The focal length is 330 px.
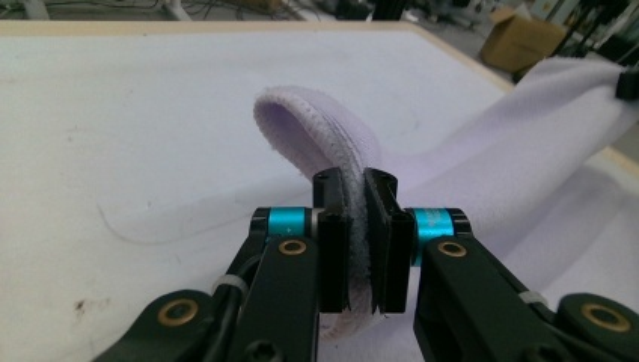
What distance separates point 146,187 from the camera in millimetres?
188

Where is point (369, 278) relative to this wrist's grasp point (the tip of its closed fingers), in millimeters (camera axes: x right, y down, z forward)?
(4, 19, -23)

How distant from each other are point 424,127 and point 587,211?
0.159 m

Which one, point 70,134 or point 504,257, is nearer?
point 70,134

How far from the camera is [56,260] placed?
148 millimetres

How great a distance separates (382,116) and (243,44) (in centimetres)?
16.5

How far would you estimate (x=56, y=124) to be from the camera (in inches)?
8.02

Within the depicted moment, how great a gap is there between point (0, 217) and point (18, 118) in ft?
0.258

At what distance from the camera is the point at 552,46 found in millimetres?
2274

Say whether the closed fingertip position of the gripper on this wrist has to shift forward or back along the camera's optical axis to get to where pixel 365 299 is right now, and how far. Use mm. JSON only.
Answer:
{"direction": "back", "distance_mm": 24}

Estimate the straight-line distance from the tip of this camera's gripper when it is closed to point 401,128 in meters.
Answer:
0.209

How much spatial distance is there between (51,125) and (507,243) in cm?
31.2

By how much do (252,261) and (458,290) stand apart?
0.044m

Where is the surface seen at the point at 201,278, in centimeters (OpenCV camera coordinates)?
(-5.8, 4.7, 15.9)

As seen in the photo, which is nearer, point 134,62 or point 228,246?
point 228,246

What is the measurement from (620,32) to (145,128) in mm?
3541

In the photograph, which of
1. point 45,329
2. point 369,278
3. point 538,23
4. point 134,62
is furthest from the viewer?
point 538,23

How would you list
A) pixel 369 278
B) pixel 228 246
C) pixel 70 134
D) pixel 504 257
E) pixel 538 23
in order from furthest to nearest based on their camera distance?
pixel 538 23
pixel 504 257
pixel 70 134
pixel 228 246
pixel 369 278

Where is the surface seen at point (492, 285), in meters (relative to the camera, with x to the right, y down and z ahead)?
(0.032, 0.020, 0.061)

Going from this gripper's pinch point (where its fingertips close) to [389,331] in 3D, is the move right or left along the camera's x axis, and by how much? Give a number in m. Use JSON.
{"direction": "right", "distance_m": 0.026}

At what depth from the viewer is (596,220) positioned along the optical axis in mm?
280

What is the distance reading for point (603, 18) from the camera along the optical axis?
2.586 metres

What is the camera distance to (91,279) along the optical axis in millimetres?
146

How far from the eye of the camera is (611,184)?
1.091 ft

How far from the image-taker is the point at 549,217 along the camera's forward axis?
0.265m

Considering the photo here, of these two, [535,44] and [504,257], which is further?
[535,44]

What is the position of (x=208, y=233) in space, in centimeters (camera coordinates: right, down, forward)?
(-6.0, 2.8, 17.8)
